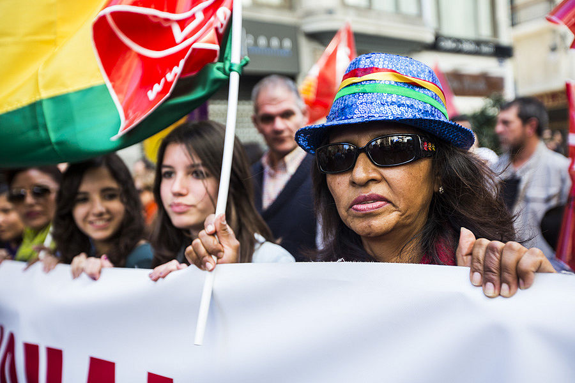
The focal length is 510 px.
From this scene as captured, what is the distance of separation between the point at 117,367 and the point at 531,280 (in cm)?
137

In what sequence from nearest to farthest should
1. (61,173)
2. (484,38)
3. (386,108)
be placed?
(386,108) → (61,173) → (484,38)

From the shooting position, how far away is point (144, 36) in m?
1.98

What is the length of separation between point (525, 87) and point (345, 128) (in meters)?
21.8

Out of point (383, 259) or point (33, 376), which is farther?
point (33, 376)

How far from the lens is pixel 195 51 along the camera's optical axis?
183 centimetres

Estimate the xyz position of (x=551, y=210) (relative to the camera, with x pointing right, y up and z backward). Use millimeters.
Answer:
(1726, -123, -3354)

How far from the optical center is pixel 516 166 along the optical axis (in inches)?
174

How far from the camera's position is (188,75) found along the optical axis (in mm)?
1940

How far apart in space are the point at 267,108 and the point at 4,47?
172 centimetres

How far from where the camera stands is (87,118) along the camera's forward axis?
6.93 ft

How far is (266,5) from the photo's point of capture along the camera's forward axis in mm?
11258

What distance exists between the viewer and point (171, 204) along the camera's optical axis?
227cm

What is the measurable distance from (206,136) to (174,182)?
0.86 ft

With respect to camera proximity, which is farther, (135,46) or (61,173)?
(61,173)

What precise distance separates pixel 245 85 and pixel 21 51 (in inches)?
374

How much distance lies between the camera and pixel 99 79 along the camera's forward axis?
6.91 feet

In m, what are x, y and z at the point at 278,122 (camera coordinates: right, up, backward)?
(-0.06, 0.48, -3.51)

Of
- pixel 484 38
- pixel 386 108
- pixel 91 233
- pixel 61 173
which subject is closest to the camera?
pixel 386 108

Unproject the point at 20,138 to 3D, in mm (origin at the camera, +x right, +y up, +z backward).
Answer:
(-1163, 232, -2227)

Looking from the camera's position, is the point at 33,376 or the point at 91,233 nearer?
the point at 33,376

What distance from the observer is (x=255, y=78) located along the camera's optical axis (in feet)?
38.1

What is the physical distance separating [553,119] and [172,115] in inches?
797
